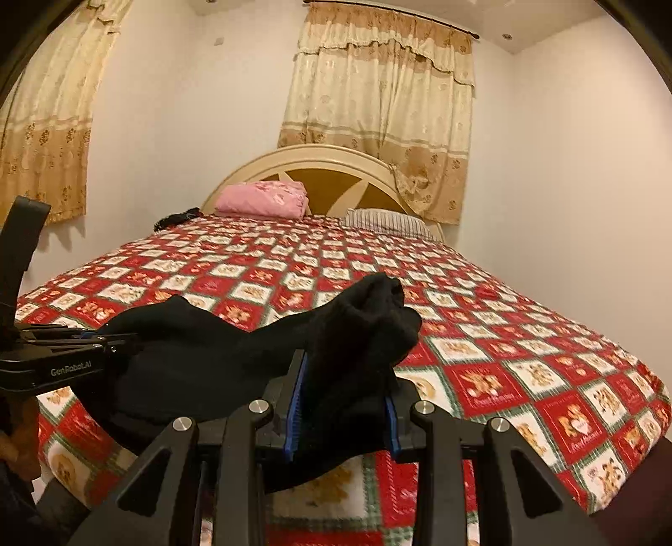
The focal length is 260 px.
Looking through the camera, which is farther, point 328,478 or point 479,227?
point 479,227

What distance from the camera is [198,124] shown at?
1.61 metres

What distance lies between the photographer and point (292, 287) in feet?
1.94

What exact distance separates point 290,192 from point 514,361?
1.57 meters

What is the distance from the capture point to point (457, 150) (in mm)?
1666

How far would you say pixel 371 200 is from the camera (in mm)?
1825

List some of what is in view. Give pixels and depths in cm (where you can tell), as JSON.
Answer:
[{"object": "cream headboard", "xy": [328, 164], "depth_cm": 173.5}, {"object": "pants", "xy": [361, 332]}]

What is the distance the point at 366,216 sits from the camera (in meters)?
1.61

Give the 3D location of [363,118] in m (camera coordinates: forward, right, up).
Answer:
(1.659, 0.191, 1.303)

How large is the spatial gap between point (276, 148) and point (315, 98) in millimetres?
502

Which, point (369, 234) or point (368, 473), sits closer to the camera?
point (368, 473)

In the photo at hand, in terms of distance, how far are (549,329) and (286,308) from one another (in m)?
0.61

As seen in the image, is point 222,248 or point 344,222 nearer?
point 222,248

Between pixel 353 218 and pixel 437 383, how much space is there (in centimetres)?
142.8

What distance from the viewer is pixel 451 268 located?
3.155ft

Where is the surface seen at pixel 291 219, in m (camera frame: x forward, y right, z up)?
(1.506, -0.286, 0.422)

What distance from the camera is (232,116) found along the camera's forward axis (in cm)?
161.0

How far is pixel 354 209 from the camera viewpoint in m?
1.85
